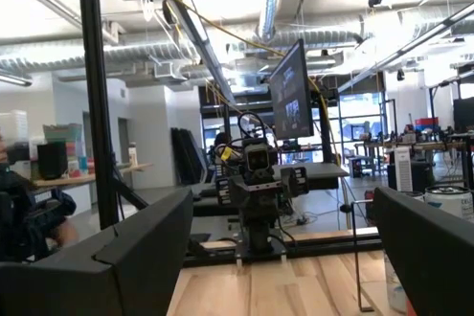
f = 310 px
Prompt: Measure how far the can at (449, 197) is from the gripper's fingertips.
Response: 0.402 m.

